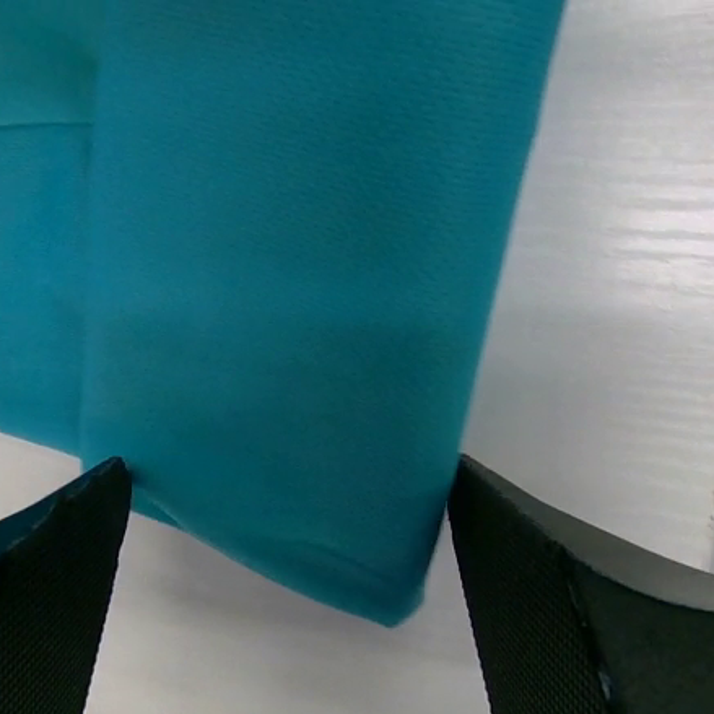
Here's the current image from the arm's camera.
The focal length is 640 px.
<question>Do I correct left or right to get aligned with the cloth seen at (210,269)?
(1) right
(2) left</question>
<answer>2</answer>
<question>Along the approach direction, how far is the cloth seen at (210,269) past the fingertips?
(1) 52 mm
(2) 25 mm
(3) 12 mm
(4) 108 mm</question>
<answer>2</answer>
